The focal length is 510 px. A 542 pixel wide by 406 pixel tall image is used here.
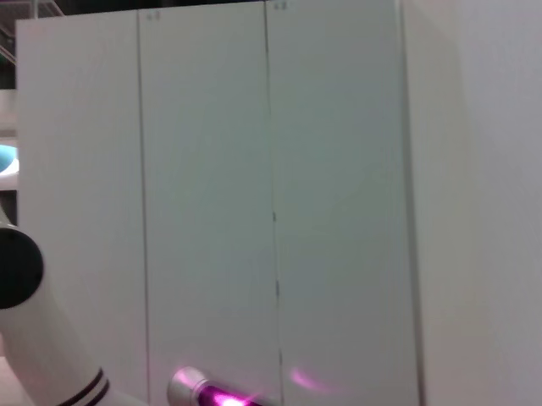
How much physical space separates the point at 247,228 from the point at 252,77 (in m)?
0.415

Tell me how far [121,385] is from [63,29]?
3.187 ft

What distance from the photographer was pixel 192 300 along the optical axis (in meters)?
1.355

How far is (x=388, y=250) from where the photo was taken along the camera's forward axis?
4.458ft

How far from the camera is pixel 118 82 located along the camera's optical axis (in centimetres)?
140.3

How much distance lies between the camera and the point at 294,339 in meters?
1.342

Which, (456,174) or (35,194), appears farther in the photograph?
(35,194)

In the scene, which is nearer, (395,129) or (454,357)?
(454,357)

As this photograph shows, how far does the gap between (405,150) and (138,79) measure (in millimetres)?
748

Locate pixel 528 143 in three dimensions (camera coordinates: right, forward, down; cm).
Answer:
(38.3, 78.6, -9.4)

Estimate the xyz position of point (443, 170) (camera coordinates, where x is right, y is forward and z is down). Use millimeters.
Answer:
(364, 1127, -76)

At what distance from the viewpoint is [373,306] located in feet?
4.416

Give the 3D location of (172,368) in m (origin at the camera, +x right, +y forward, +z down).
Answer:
(-0.272, 1.342, 0.426)

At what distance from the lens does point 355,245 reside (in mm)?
1361

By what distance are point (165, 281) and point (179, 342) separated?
165 mm

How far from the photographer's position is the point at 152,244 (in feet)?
4.482

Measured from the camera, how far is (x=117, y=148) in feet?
4.552

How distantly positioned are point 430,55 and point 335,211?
17.70 inches

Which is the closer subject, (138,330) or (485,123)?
(485,123)

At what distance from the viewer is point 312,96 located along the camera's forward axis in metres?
1.398

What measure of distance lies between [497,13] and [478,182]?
0.292m
